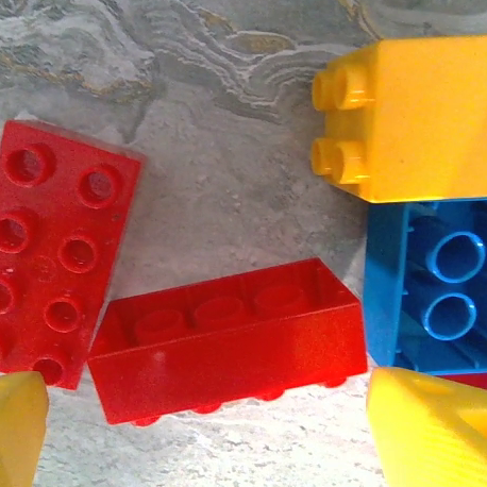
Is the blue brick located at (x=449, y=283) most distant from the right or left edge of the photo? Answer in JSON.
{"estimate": "left"}
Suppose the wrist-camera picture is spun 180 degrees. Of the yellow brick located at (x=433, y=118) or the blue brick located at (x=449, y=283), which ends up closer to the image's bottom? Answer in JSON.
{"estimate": "the yellow brick"}
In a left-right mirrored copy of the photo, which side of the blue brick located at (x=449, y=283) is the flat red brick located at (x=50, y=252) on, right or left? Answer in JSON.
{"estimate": "right"}
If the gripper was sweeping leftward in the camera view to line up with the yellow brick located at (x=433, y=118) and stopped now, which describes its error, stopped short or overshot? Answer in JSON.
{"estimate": "overshot"}
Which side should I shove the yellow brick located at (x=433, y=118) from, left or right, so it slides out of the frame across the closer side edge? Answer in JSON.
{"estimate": "left"}
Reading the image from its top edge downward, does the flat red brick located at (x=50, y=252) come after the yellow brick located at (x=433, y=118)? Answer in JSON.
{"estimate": "yes"}
